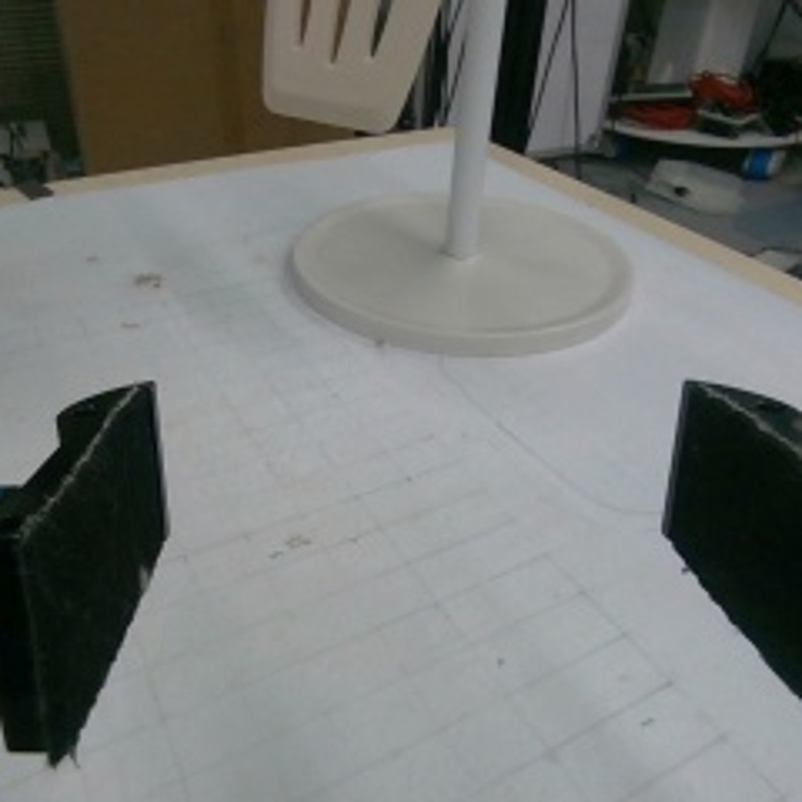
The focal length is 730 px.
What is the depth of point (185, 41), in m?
1.730
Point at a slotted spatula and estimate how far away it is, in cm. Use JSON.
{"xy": [342, 51], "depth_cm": 26.9}
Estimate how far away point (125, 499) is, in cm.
8.9
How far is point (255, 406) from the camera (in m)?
0.338
